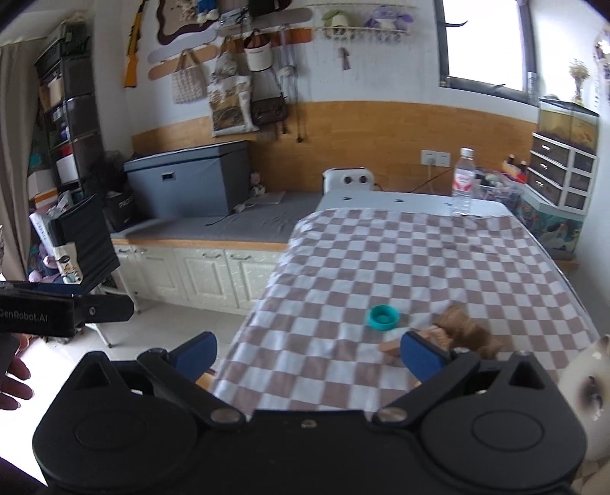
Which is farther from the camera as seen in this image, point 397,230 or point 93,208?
point 93,208

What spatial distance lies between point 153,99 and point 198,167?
843 millimetres

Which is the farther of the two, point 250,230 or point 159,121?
point 159,121

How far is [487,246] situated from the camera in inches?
24.51

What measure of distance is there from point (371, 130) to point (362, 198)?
0.698 meters

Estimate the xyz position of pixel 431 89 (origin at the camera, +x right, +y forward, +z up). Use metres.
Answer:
(0.638, 1.199, 0.935)

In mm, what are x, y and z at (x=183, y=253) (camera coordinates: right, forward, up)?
(-675, 1400, 61)

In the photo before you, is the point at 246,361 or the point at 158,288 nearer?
the point at 246,361

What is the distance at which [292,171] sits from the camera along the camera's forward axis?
1.617 m

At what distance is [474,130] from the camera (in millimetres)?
1248

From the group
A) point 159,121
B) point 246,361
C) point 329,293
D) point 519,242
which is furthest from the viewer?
point 159,121

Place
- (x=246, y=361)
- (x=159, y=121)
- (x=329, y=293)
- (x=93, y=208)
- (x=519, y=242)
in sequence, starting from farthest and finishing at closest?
1. (x=159, y=121)
2. (x=93, y=208)
3. (x=519, y=242)
4. (x=329, y=293)
5. (x=246, y=361)

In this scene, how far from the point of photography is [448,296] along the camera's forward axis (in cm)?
48.5

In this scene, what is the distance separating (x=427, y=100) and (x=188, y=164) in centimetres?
131.7

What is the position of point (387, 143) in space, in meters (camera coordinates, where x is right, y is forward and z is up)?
(0.416, 1.417, 0.668)

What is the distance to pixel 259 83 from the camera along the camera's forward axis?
4.434ft

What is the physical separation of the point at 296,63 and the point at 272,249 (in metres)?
1.038

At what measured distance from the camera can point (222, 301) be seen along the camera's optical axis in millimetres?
1538

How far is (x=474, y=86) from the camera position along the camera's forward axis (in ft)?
3.745

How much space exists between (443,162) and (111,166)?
2016 mm

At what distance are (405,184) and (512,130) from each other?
29.71 inches

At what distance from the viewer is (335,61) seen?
48.27 inches

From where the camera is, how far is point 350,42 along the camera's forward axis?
1148 mm
